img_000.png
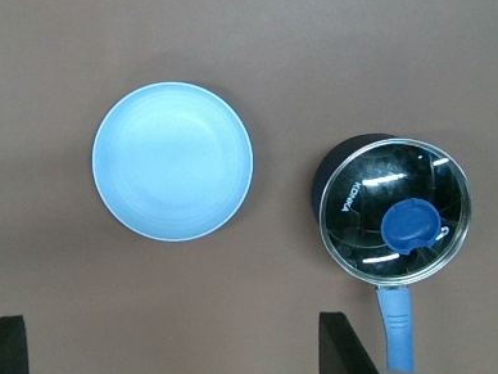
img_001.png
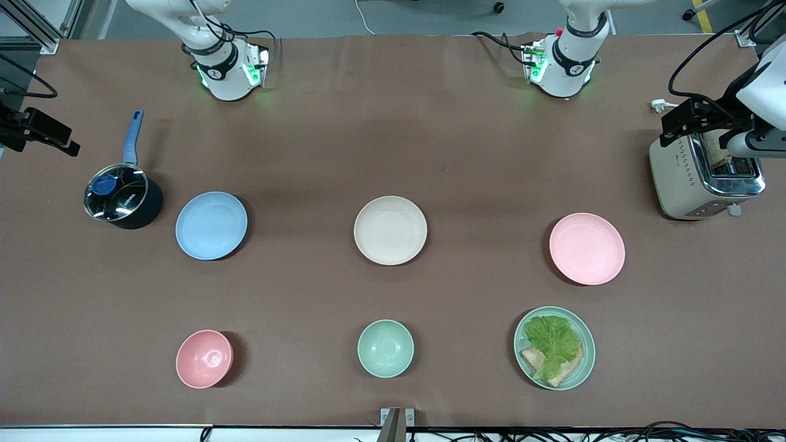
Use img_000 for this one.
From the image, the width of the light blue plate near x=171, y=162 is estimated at 7.9 in.
